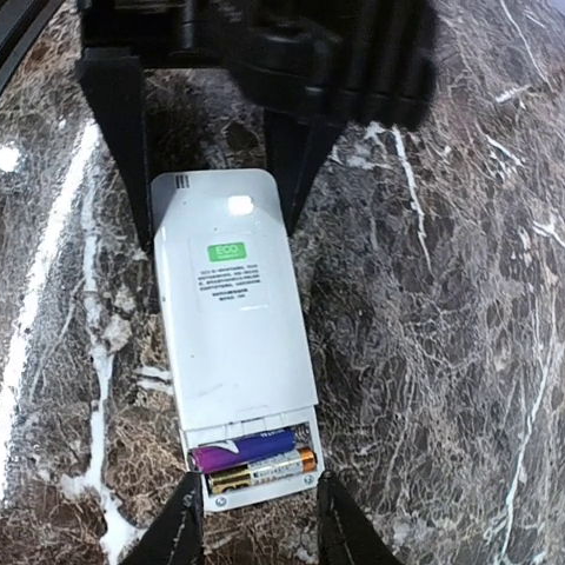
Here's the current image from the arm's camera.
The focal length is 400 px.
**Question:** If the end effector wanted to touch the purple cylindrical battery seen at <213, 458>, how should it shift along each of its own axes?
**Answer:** Move the gripper 0.7 inches left, 1.1 inches down and 1.3 inches forward.

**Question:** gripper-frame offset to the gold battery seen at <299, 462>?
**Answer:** The hand-frame displacement from the fingertips to the gold battery seen at <299, 462> is 0.6 inches right, 1.6 inches down and 1.6 inches forward.

